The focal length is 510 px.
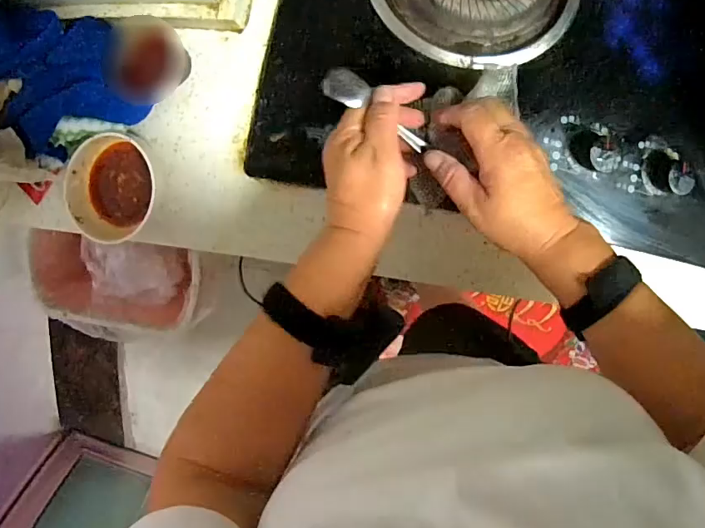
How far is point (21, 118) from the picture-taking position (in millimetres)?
424

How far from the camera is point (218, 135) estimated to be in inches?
18.94

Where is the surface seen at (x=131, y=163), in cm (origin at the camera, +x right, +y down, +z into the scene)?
(-22.6, -10.3, 47.8)

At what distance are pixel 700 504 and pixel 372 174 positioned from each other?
282 millimetres

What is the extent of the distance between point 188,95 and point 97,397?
1.208 metres

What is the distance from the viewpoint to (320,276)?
35.5 cm

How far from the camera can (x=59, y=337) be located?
143.5 centimetres

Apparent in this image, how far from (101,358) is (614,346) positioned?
56.24 inches

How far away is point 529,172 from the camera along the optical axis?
1.169ft

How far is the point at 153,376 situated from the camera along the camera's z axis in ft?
4.661

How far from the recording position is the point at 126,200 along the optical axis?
1.584 ft

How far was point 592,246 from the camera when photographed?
35.2cm

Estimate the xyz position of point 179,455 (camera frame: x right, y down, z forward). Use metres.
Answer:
(-0.121, 0.124, 0.315)

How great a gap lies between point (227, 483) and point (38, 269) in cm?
46.5

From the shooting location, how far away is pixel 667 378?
311mm

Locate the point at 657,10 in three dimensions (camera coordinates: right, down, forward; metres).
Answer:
(0.308, -0.284, 0.429)
